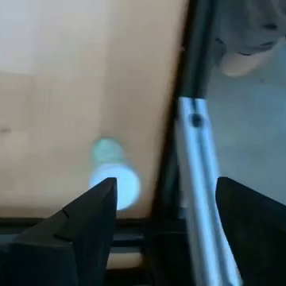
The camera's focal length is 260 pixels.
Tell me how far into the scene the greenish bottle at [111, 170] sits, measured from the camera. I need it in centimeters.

13.7

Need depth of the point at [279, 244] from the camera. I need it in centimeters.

6.1

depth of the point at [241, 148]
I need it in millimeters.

1089

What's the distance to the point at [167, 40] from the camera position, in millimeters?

180

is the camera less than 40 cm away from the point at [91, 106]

yes

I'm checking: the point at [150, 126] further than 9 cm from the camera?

yes

